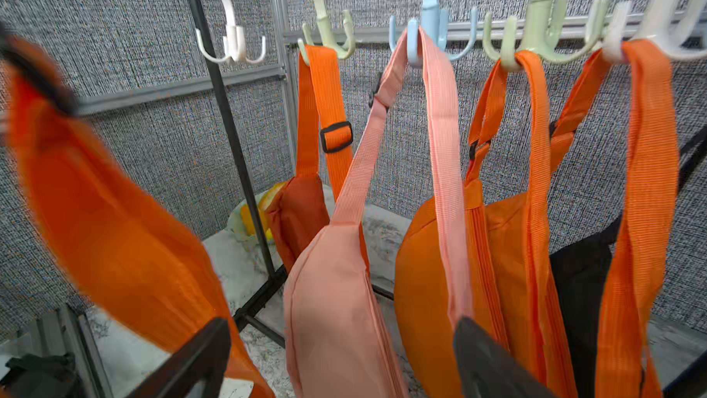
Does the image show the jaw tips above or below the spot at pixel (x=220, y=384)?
Above

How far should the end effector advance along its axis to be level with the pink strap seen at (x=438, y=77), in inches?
5.5

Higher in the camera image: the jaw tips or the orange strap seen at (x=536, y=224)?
The orange strap seen at (x=536, y=224)

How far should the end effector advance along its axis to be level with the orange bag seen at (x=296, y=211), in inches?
10.5

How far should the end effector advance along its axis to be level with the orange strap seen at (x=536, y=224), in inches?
4.0

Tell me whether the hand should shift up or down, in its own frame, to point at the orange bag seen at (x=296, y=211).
down

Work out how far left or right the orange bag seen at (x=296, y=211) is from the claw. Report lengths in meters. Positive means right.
-0.073

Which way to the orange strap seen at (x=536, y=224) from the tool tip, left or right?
right

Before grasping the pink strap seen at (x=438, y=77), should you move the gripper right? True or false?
True

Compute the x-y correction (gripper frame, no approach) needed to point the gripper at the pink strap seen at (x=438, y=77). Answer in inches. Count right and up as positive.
[2.6, 2.8]

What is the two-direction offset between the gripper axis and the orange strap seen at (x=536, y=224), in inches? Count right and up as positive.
[5.7, -0.9]

